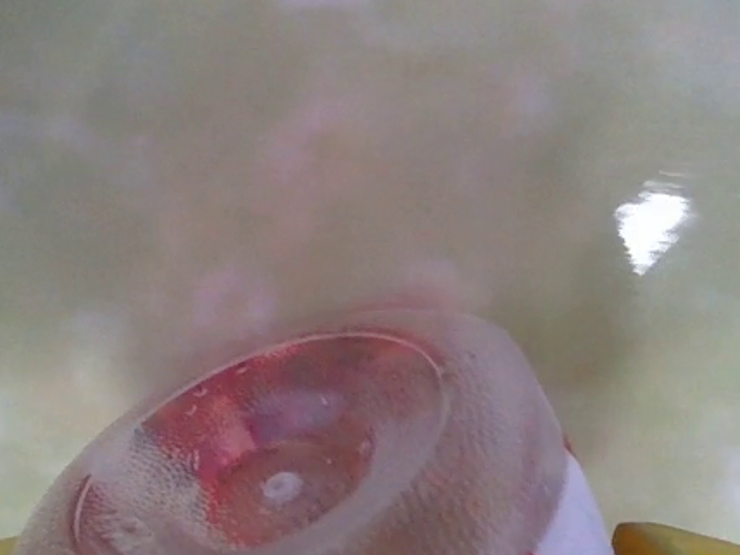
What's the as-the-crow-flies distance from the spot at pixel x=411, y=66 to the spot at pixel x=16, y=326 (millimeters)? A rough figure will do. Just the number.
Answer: 77
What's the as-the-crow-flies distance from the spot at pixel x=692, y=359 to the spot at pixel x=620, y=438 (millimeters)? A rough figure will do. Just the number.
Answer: 18
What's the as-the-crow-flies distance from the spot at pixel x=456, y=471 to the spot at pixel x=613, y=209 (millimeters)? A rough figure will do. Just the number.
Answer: 54
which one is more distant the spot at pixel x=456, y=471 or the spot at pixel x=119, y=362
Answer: spot at pixel x=119, y=362
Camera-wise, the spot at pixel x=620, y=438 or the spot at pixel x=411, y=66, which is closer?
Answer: spot at pixel x=411, y=66
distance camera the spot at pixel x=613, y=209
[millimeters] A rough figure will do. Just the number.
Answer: 103
